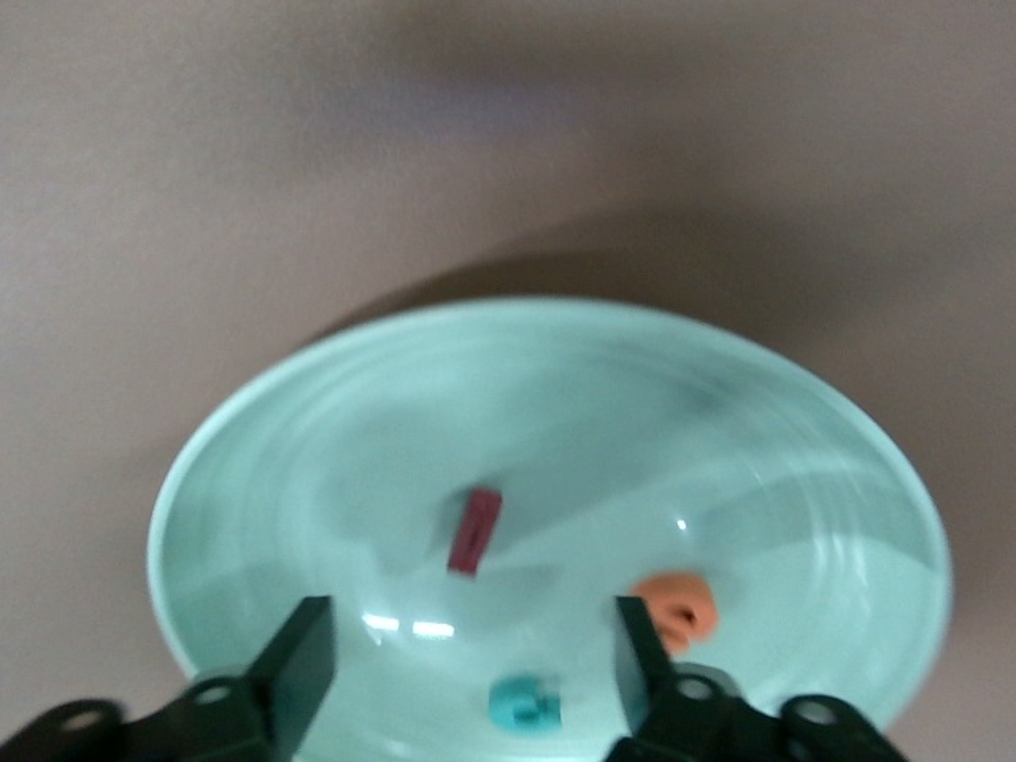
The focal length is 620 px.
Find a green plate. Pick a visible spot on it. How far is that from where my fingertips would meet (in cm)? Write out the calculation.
Where the fingertips would meet: at (474, 620), depth ≈ 16.4 cm
Green plate: at (316, 461), depth ≈ 15.0 cm
Ahead = object depth − fingertip depth = 15.0 − 16.4 = -1.4 cm
Right of the fingertips ≈ -3.8 cm
Down from the fingertips ≈ -4.4 cm
Straight-line distance = √(ahead² + right² + down²) = √((-1.4)² + (-3.8)² + (-4.4)²) = 6.0 cm
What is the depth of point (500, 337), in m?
0.124
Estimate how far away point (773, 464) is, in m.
0.141
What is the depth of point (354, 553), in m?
0.167
